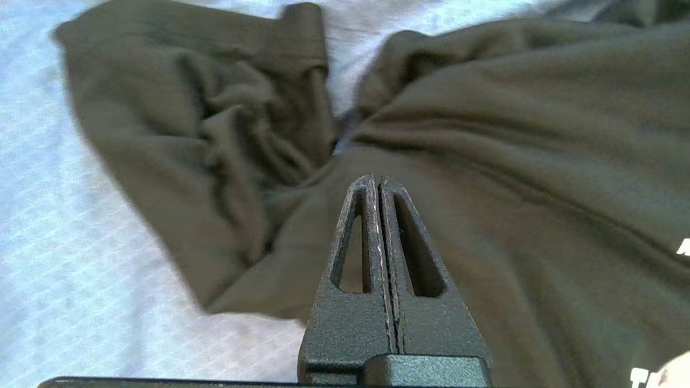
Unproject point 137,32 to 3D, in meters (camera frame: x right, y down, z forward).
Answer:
(-0.097, -0.078, 0.161)

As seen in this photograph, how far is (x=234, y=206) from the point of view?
0.158 metres

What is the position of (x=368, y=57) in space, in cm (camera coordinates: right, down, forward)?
(1.1, -6.9, 17.1)

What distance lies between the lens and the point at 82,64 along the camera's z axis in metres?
0.162

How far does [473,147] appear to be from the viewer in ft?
0.516

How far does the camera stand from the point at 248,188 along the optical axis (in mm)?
156

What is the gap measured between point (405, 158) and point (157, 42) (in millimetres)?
127

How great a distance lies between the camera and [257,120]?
0.162 meters

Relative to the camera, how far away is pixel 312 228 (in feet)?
0.509

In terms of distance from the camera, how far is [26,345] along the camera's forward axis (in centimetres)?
17.5

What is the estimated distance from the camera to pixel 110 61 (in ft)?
0.523

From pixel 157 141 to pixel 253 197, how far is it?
0.159 feet

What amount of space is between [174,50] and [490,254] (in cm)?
17.2

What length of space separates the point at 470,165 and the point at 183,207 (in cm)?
13.1

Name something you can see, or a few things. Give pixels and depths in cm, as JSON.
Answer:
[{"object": "bunched sleeve", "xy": [215, 135], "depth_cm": 15.6}, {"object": "garment", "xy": [512, 162], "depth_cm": 15.5}]
